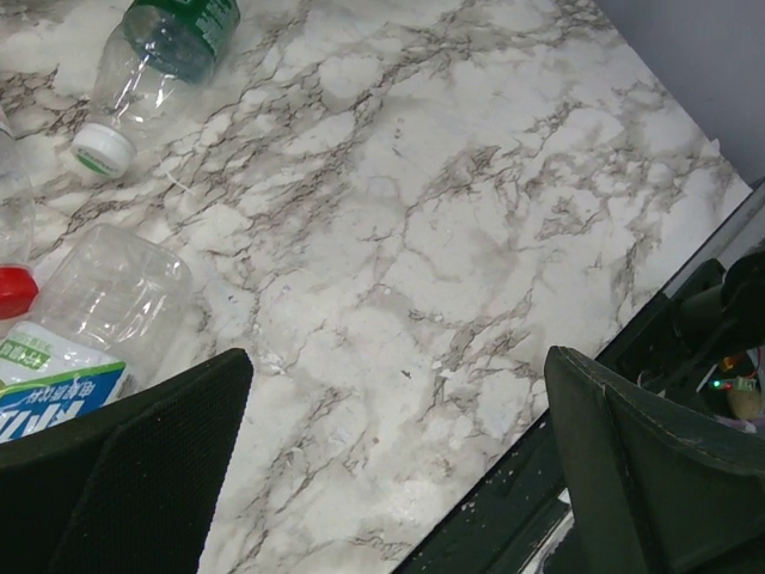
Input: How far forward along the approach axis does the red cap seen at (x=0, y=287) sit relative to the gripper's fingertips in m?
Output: 0.095
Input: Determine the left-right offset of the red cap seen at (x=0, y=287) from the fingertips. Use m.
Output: 0.213 left
